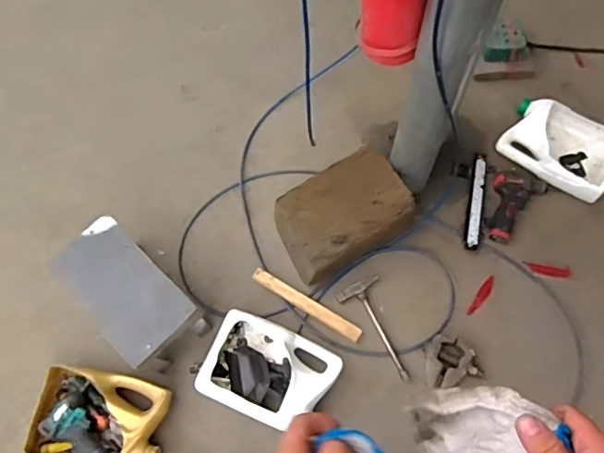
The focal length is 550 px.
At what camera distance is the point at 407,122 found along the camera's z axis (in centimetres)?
124.4

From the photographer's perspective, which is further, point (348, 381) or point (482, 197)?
point (482, 197)

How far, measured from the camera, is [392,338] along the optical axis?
1369 millimetres

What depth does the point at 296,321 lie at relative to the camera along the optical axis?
138.2 cm

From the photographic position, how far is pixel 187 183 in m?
1.586

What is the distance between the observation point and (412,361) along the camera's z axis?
52.80 inches

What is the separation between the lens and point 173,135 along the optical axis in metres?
1.609

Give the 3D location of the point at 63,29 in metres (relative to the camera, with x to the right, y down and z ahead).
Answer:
(-0.723, -0.597, 1.671)

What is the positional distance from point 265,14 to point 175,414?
45.34 inches

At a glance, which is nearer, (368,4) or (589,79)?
(368,4)

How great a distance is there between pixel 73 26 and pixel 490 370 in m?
1.529

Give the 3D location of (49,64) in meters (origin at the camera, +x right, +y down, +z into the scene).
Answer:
(-0.749, -0.481, 1.638)

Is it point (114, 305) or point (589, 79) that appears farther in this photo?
point (589, 79)

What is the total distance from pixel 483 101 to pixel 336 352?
87.5cm

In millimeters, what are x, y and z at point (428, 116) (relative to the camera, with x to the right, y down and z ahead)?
(276, -240, 1200)

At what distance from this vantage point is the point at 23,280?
1.470m

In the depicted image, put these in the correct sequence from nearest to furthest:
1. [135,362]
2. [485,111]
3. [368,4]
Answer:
1. [368,4]
2. [135,362]
3. [485,111]

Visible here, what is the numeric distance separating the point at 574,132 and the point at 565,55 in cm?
28.2

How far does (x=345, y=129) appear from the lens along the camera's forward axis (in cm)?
156.3

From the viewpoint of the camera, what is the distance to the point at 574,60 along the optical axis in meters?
1.670

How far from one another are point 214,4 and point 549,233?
117.1cm

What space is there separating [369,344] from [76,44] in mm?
1220

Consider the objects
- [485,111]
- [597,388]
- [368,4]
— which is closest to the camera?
[368,4]
